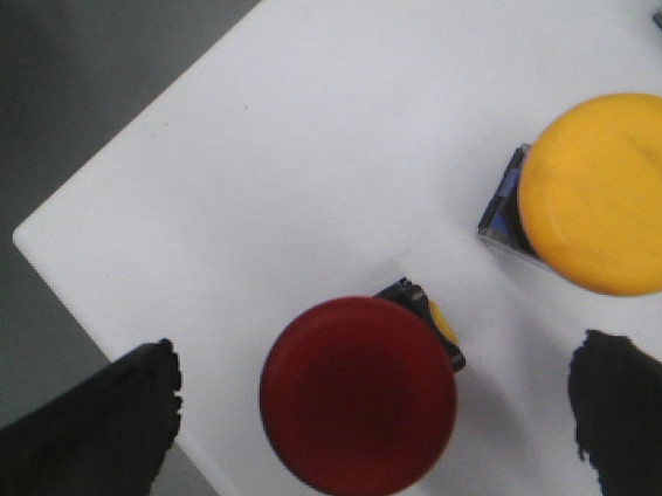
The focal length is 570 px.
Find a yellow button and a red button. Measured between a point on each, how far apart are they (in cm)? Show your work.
Yellow button: at (627, 178), depth ≈ 10.6 cm
Red button: at (359, 394), depth ≈ 10.8 cm
Difference across the image ≈ 6.4 cm
Depth difference = 10.8 − 10.6 = 0.2 cm
Straight-line distance = √(difference across the image² + depth difference²) = √(6.4² + 0.2²) = 6.4 cm
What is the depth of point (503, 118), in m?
0.182
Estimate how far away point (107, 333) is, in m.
0.191
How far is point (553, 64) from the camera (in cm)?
18.1
